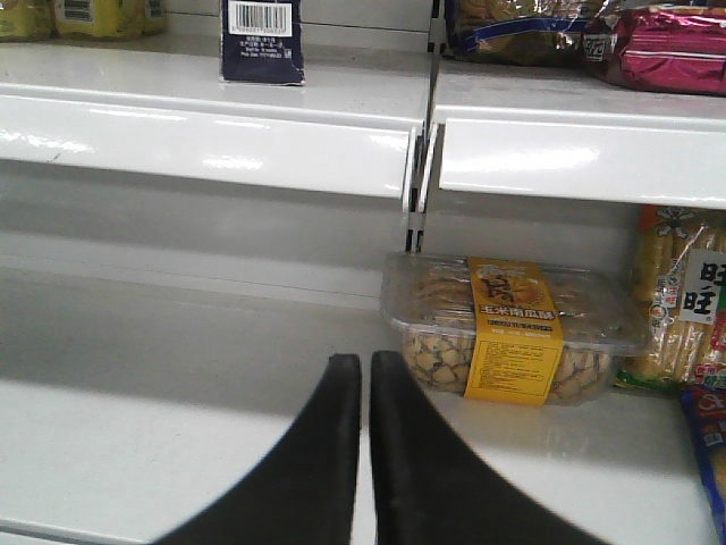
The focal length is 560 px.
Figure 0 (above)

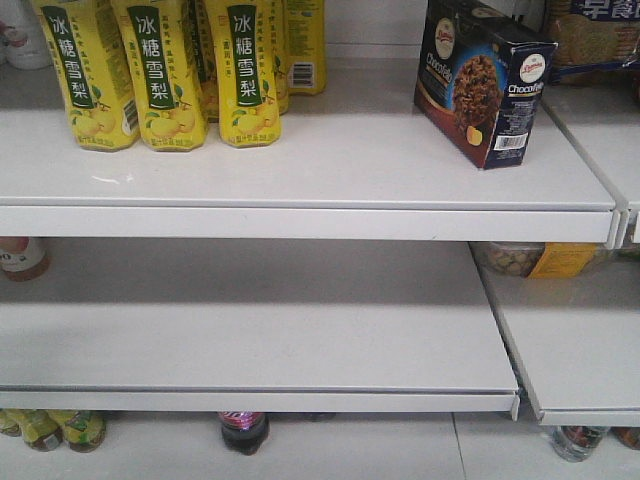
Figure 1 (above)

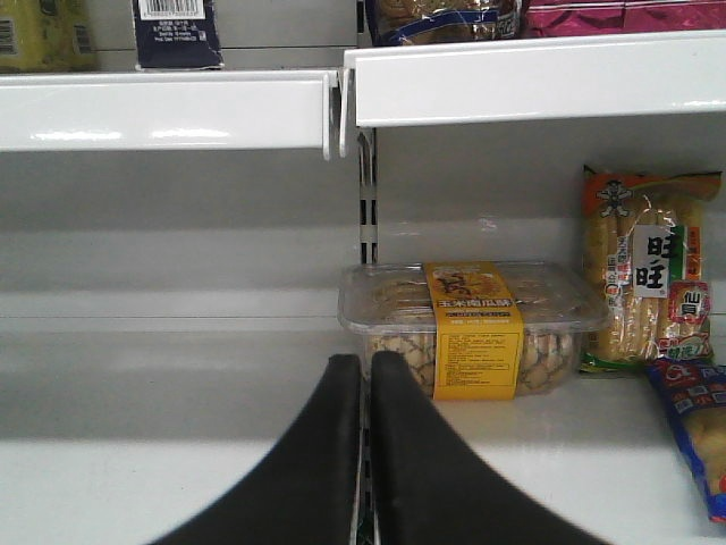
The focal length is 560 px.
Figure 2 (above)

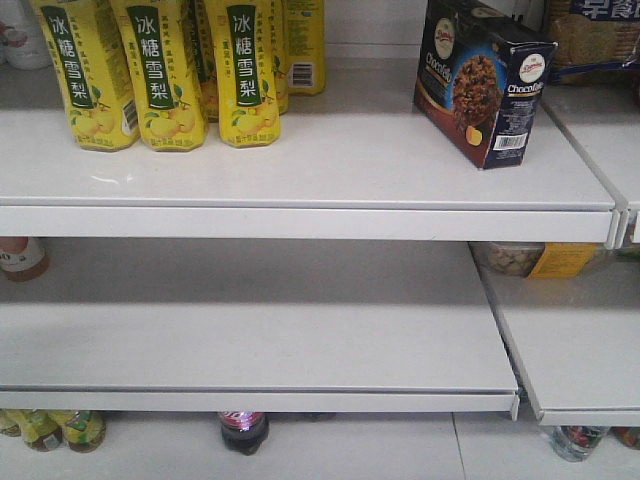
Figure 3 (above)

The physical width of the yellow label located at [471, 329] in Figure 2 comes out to 7.3 cm.
